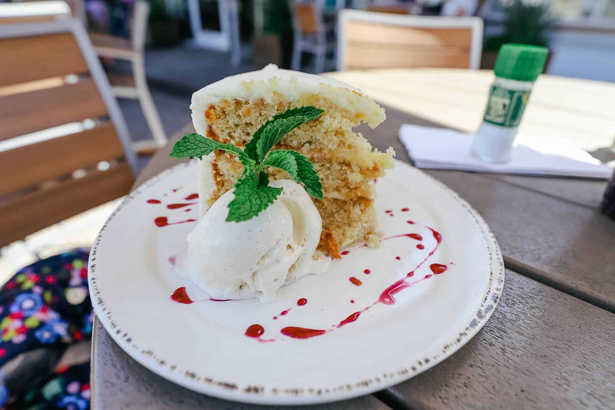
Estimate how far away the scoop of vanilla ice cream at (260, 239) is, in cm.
21.6
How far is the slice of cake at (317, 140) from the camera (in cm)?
26.5
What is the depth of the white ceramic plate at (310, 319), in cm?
19.7
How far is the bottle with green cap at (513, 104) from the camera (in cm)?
33.6
